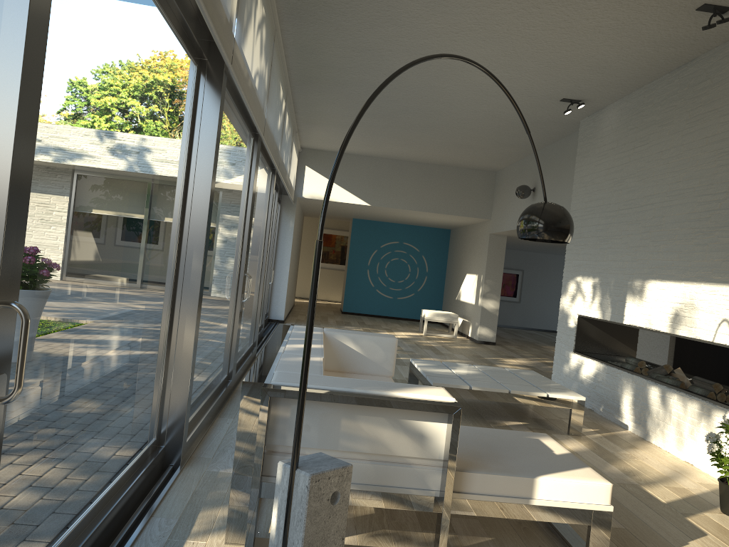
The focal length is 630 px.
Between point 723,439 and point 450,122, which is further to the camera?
point 450,122

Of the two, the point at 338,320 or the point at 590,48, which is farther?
the point at 338,320

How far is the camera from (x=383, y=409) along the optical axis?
2502 mm

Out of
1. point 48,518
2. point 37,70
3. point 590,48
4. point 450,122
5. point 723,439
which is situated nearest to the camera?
point 37,70

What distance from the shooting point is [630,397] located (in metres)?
5.40

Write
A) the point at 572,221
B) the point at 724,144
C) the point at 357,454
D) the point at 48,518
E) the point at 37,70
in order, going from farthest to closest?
the point at 724,144 > the point at 572,221 > the point at 357,454 > the point at 48,518 > the point at 37,70

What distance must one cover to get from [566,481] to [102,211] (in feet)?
6.71

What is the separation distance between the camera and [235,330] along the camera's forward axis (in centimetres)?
507

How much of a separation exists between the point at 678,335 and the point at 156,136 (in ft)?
13.3

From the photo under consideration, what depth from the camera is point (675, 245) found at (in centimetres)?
495

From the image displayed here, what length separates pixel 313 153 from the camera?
1092cm

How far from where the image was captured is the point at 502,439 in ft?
10.2

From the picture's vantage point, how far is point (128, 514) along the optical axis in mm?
2674

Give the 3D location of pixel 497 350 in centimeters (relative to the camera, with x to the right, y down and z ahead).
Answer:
(218, 140, 1035)

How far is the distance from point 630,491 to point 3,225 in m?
3.58

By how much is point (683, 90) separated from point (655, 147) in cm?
53

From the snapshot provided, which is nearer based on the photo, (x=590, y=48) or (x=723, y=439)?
(x=723, y=439)

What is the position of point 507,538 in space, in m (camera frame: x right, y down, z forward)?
(0.64, 1.22, 2.83)

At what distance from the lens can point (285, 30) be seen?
534 centimetres

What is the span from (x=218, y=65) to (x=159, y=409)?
1780 millimetres

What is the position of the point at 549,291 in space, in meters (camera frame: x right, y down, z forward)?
(4.64, 0.66, 15.87)

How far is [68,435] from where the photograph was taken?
78.8 inches

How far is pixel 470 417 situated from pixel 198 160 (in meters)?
3.17
